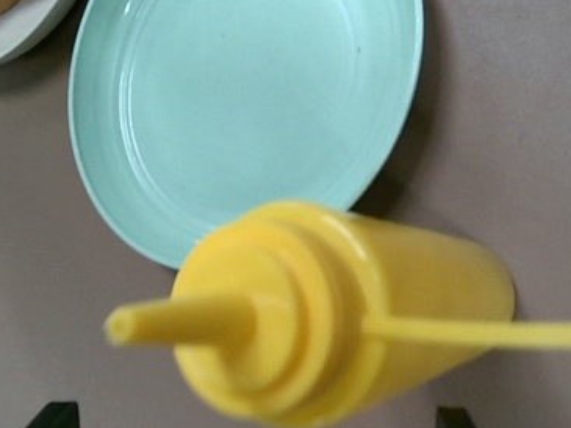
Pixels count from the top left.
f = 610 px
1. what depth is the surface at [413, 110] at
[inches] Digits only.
10.2
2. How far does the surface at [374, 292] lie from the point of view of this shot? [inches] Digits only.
4.6
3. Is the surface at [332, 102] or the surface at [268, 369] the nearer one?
surface at [268, 369]
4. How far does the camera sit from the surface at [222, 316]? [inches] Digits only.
4.2
